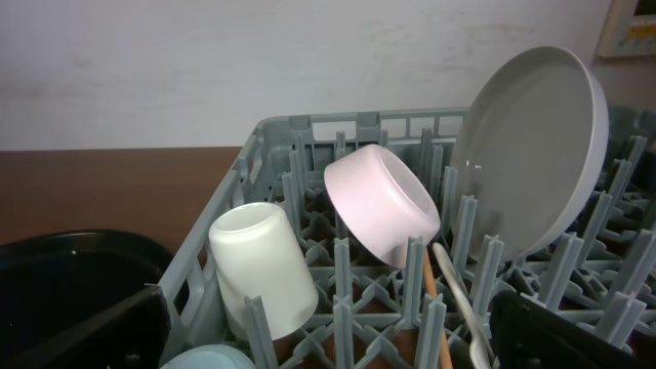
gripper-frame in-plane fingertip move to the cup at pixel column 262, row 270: left: 4 cm and down: 8 cm
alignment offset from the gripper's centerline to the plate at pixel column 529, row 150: right: 17 cm and down: 2 cm
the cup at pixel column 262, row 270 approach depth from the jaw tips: 11 cm
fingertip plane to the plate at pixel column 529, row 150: 20 cm
